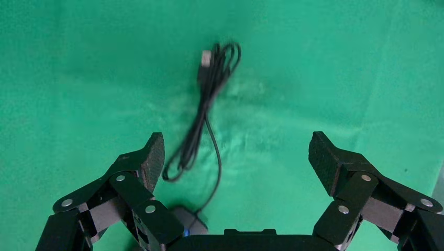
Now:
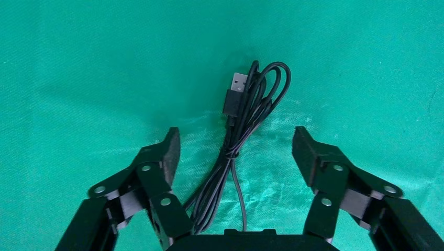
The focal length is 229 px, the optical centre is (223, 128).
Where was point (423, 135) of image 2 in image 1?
[346, 93]
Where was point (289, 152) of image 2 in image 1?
[248, 110]
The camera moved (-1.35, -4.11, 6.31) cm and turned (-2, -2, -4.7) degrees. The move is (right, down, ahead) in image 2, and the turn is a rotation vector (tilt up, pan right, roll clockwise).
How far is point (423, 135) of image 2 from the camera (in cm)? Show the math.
In image 1: (346, 93)
Lens distortion: small
With the camera's turn undone = (346, 93) rotated by (2, 2, 4.7) degrees = (360, 95)
Disparity in x = 360 − 423 = -63 px
Pixels from centre = 360 − 223 = 137 px
Depth = (focal length × move right − pixels from centre × move ahead) ÷ disparity = (229 × (-1.35) − 137 × 6.31) ÷ (-63) = (-309.15 − 864.47) ÷ (-63) = -1173.62 ÷ (-63) = 18.6 cm
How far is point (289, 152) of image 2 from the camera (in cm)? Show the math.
In image 1: (248, 110)
Lens distortion: small
With the camera's turn undone = (248, 110) rotated by (2, 2, 4.7) degrees = (258, 104)
Disparity in y = 104 − 152 = -48 px
Pixels from centre = 104 − 128 = -24 px
Depth = (focal length × move down − pixels from centre × move ahead) ÷ disparity = (229 × (-4.11) − (-24) × 6.31) ÷ (-48) = (-941.19 − (-151.44)) ÷ (-48) = -789.75 ÷ (-48) = 16.5 cm
